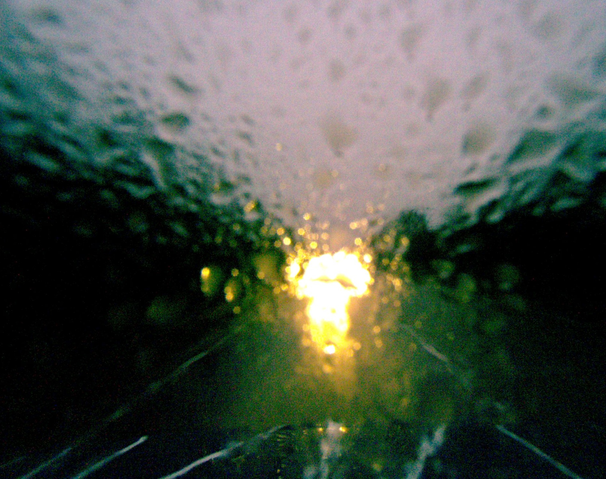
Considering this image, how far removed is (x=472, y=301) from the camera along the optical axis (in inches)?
448

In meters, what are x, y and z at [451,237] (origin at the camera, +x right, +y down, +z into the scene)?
(14.33, -0.14, 29.77)

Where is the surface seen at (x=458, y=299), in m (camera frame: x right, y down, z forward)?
(6.26, 2.41, 12.25)

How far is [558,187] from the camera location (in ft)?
51.4

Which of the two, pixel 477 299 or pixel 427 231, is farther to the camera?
pixel 427 231

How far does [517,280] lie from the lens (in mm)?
14829

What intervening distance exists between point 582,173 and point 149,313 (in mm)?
20646

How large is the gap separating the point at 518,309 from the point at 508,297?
3.50m

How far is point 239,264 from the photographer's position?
2820cm

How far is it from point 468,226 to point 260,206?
195ft

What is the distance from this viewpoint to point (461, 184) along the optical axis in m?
26.3

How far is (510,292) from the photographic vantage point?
13.8 metres

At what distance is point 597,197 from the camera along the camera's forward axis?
1212cm

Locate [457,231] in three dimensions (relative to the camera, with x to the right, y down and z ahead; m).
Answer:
(13.26, -0.67, 26.42)

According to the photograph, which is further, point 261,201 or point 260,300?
point 261,201

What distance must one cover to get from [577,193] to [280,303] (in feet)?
51.3

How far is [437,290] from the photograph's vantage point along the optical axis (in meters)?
15.5

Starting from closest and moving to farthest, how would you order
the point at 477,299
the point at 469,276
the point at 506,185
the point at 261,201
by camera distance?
the point at 477,299, the point at 469,276, the point at 506,185, the point at 261,201

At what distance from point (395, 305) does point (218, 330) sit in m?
6.14

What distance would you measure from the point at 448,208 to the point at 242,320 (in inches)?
954

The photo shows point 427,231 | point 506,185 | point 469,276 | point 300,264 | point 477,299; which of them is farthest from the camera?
point 300,264

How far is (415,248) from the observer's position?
4267 cm

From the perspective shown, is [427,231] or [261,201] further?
[261,201]
